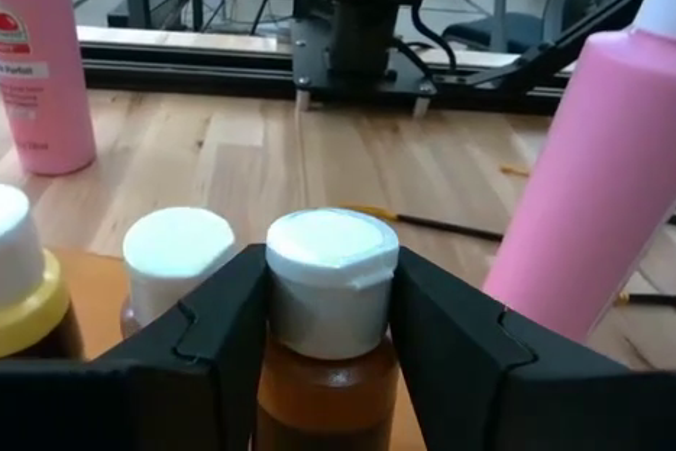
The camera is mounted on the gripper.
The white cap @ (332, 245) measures 2.2 centimetres across.
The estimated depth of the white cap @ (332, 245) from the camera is 8.9 centimetres.
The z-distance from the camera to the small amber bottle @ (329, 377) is 8.8 centimetres.
